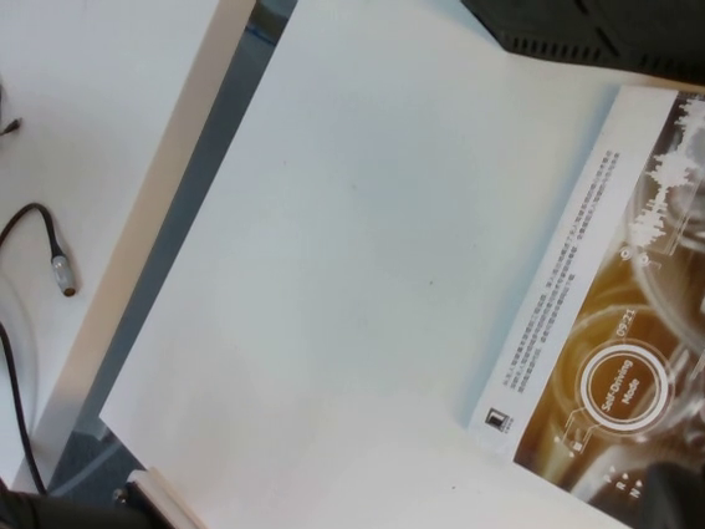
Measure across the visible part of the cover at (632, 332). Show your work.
True size ≈ 20.6 cm
Endpoints: (632, 87), (632, 524)
Size in the image = 524 − 87 = 437 px
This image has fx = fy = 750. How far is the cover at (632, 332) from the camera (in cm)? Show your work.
Depth = focal length × true size / size in the image = 750 × 20.6 / 437 = 35.4 cm
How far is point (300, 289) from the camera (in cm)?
48.0
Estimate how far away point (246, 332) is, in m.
0.50
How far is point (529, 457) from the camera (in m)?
0.35
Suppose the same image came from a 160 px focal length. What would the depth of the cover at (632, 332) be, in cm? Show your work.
Depth = focal length × true size / size in the image = 160 × 20.6 / 437 = 7.5 cm
